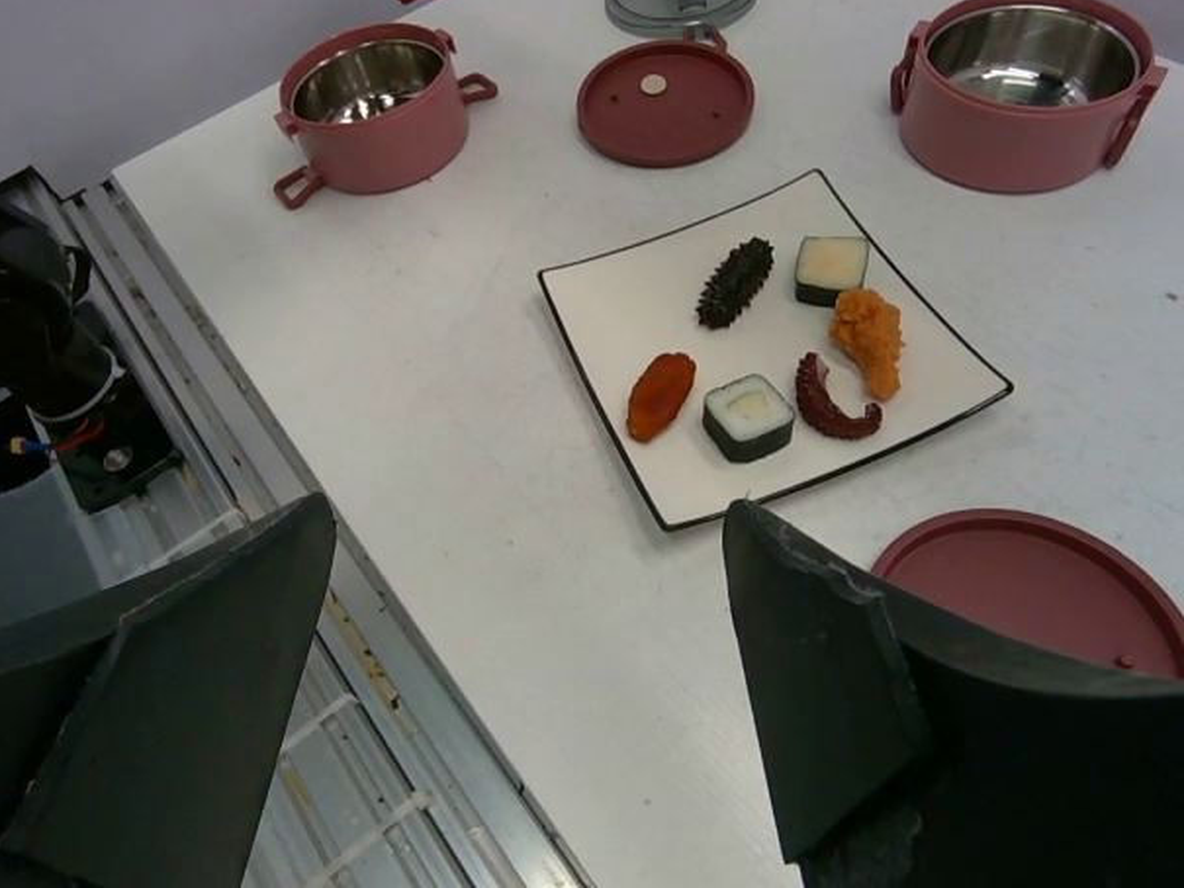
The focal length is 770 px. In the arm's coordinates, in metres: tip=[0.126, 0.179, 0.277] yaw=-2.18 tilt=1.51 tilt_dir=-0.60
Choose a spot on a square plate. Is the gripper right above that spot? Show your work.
Square plate: pixel (625, 306)
Where the gripper would land: (627, 787)
Offset right in the picture ≈ 0.014 m
Offset up in the picture ≈ 0.291 m
Picture right, in the arm's axes = (cos(yaw), sin(yaw)) = (cos(-2.18), sin(-2.18)) = (-0.572, -0.820)
Picture up, in the arm's axes = (-sin(yaw), cos(yaw)) = (0.820, -0.572)
Move = offset right · picture right + offset up · picture up = 0.014 · (-0.572, -0.820) + 0.291 · (0.820, -0.572) = (0.231, -0.178) m
Goal = tip + move = (0.126, 0.179) + (0.231, -0.178) = (0.357, 0.001) m
Distance to move = √(0.231² + (-0.178)²) = 0.292 m
Lined up (within 0.02 m)? 0.292 ≥ 0.02, so no
